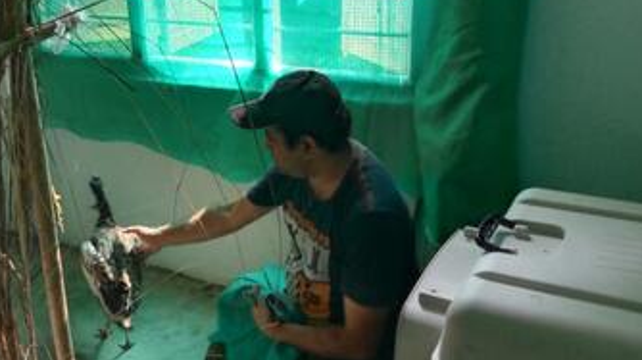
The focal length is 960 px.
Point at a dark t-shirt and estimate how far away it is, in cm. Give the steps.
Location: (345, 239)
Opposite edges: (275, 170), (393, 318)
Span in pixels = sqrt((393 - 275)^2 + (318 - 170)^2) = 189 px
Actual span: about 56.2 cm
Distance = focal length * actual span / span in pixels = 960 * 56.2 / 189 = 285.5 cm
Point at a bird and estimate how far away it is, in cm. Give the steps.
Location: (112, 268)
Opposite edges: (97, 178), (125, 349)
Span in pixels = sqrt((125 - 97)^2 + (349 - 178)^2) = 173 px
Actual span: about 51.1 cm
Distance = focal length * actual span / span in pixels = 960 * 51.1 / 173 = 283.6 cm
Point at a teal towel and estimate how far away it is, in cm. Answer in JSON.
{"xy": [250, 341], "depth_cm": 328.1}
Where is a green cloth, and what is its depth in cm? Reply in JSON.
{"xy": [471, 77], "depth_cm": 293.8}
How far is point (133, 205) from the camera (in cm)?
401.8
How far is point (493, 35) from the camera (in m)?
2.913
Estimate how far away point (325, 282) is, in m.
3.003
